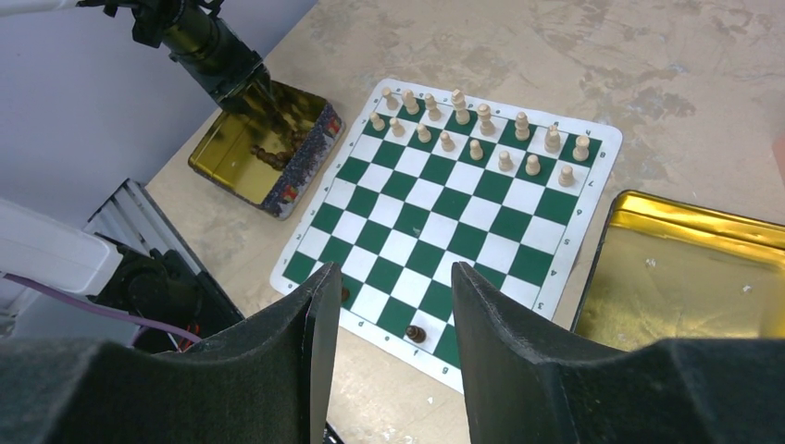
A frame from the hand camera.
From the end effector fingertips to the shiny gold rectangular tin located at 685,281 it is 355 millimeters.
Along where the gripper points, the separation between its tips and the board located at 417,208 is 245 millimeters.
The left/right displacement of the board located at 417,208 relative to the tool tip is 23 millimeters right.
